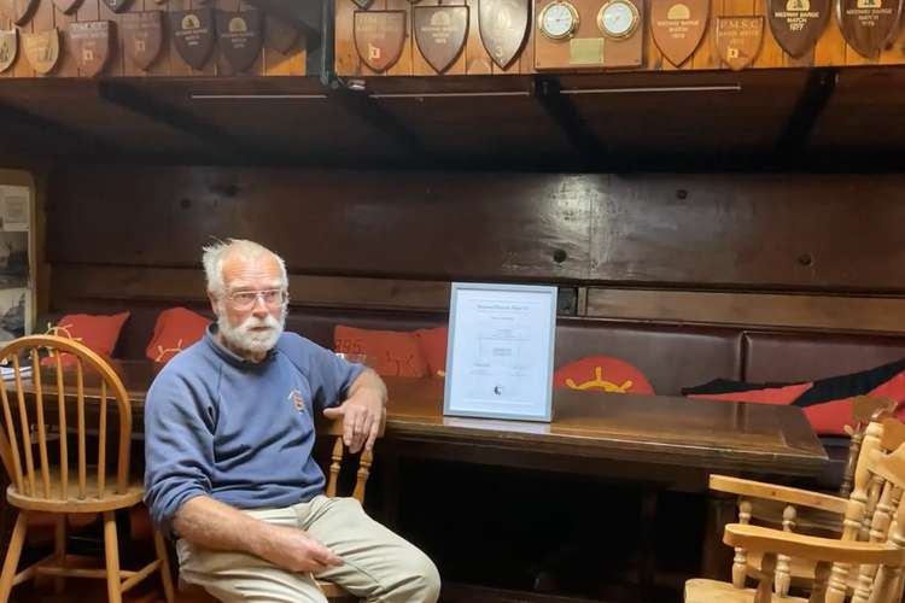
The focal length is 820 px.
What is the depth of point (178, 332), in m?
4.03
